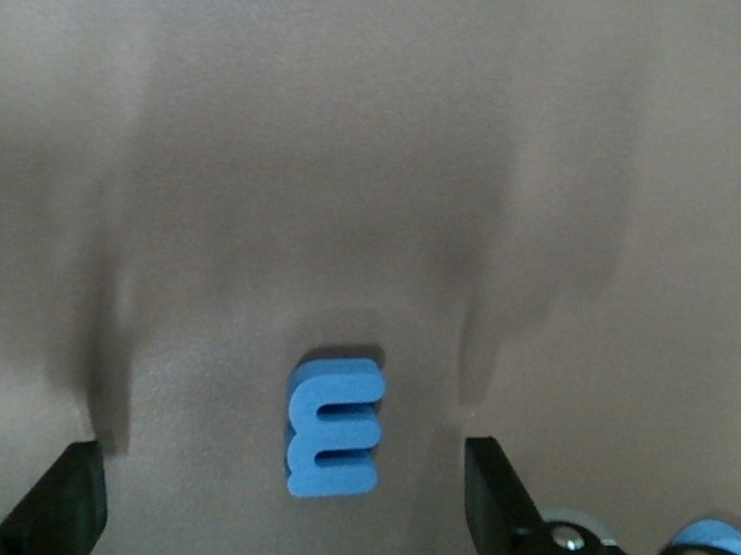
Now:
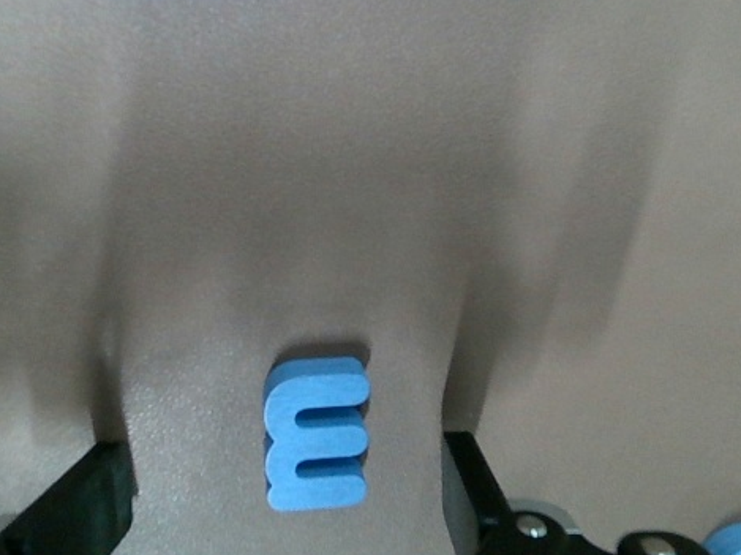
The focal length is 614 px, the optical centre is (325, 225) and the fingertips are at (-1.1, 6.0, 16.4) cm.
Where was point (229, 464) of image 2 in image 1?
[253, 451]
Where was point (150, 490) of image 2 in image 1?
[177, 474]
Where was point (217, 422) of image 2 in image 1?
[243, 414]
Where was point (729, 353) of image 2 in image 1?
[702, 353]
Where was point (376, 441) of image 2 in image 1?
[387, 435]
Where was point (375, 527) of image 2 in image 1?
[382, 513]
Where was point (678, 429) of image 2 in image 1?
[657, 426]
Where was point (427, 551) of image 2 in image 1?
[429, 537]
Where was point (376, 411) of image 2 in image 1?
[388, 407]
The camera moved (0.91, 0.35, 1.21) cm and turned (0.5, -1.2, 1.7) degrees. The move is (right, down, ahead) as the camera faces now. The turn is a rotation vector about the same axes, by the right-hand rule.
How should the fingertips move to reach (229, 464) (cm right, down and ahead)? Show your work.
Match in image 1: (253, 451)
Lens distortion: small
Corrected for the turn = (253, 451) rotated by (-0.5, 1.2, -1.7) degrees = (273, 458)
Disparity in x = 273 - 229 = 44 px
Pixels from centre = 273 - 325 = -52 px
Depth = (focal length × move right - pixels from centre × move ahead) / disparity = (614 × 0.91 - (-52) × 1.21) / 44 = (558.74 - (-62.92)) / 44 = 621.66 / 44 = 14.1 cm
Right of the camera = (x - centre x) × depth / focal length = (229 - 325) × 14.1 / 614 = -2.2 cm
Down from the camera = (y - centre y) × depth / focal length = (464 - 225) × 14.1 / 614 = 5.5 cm
Offset = (right, down, depth) - fingertips = (-2.2, 5.5, 14.1) - (-1.1, 6.0, 16.4) = (-1.1, -0.5, -2.3) cm
Would closing now pinch that exact spot? yes
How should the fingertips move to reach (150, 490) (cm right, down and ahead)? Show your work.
Match in image 1: (177, 474)
Lens distortion: small
Corrected for the turn = (177, 474) rotated by (-0.5, 1.2, -1.7) degrees = (198, 483)
Disparity in x = 198 - 150 = 48 px
Pixels from centre = 198 - 325 = -127 px
Depth = (focal length × move right - pixels from centre × move ahead) / disparity = (614 × 0.91 - (-127) × 1.21) / 48 = (558.74 - (-153.67)) / 48 = 712.41 / 48 = 14.8 cm
Right of the camera = (x - centre x) × depth / focal length = (150 - 325) × 14.8 / 614 = -4.2 cm
Down from the camera = (y - centre y) × depth / focal length = (490 - 225) × 14.8 / 614 = 6.4 cm
Offset = (right, down, depth) - fingertips = (-4.2, 6.4, 14.8) - (-1.1, 6.0, 16.4) = (-3.1, 0.4, -1.6) cm
Would closing now pinch that exact spot? maybe
